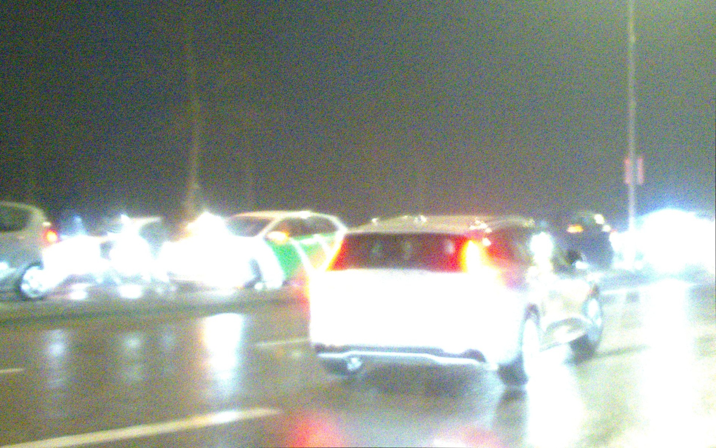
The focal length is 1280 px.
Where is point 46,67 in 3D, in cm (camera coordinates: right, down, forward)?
(-1152, -562, 4766)

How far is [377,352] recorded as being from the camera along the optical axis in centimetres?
984

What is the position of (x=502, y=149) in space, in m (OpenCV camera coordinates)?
(8.93, -4.18, 77.60)

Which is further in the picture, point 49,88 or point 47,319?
point 49,88

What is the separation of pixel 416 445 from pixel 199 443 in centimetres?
140

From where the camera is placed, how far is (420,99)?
194 ft

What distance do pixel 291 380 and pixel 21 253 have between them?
9.96 meters

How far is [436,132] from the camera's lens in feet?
197

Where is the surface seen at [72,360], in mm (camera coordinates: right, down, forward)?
(-2725, 1349, 12279)

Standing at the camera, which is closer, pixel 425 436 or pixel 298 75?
pixel 425 436

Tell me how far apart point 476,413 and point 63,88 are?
40.2m

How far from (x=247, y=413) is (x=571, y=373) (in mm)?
3870

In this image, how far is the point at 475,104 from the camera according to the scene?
59.0m

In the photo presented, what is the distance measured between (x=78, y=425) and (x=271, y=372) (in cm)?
298

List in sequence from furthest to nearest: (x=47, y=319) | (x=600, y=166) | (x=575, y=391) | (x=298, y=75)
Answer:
1. (x=600, y=166)
2. (x=298, y=75)
3. (x=47, y=319)
4. (x=575, y=391)

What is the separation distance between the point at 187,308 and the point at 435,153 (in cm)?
4279

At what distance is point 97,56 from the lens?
155 feet

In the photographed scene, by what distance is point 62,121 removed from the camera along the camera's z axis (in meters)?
45.6

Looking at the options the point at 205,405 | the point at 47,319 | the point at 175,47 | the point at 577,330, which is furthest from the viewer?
the point at 175,47

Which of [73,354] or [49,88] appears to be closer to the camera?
[73,354]

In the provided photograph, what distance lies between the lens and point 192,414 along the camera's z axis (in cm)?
933

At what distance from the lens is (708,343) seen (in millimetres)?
14723

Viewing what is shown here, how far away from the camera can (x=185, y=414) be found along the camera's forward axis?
937 cm
